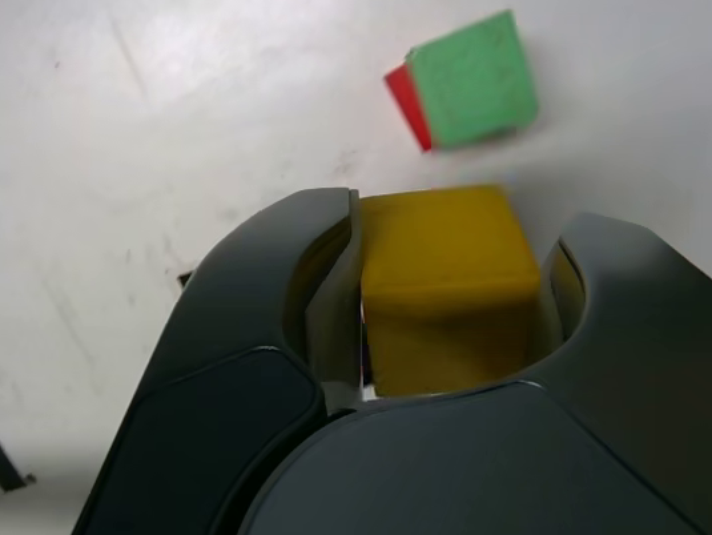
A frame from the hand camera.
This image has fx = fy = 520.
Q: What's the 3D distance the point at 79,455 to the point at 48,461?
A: around 2 cm
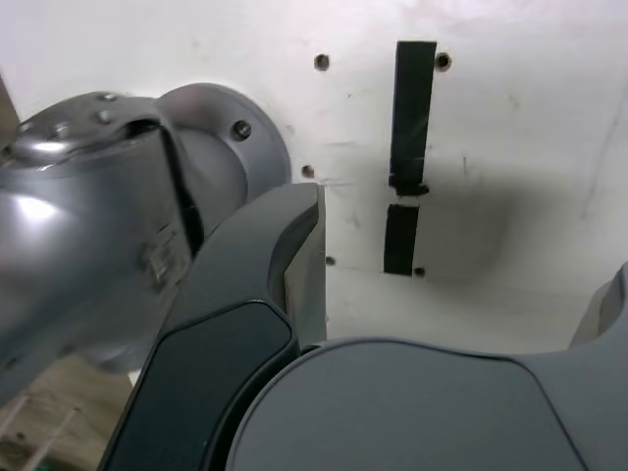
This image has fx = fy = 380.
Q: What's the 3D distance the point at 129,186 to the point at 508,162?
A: around 20 cm
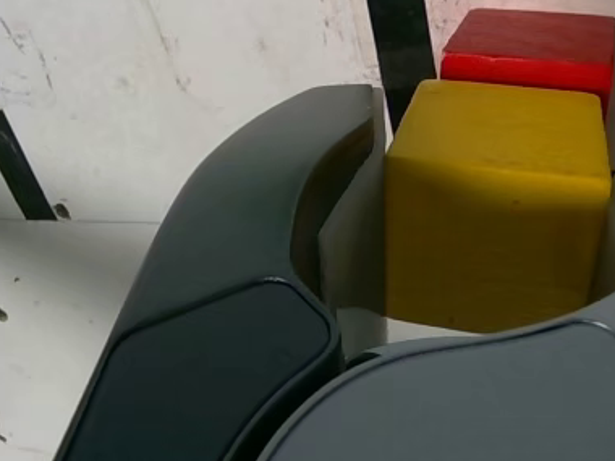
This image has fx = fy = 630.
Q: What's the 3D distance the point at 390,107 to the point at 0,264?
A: around 23 cm
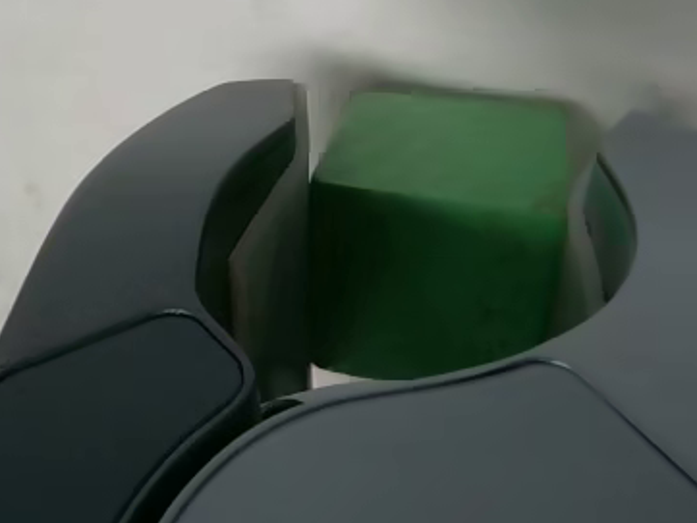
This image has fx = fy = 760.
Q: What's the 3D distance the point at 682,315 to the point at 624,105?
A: around 9 cm
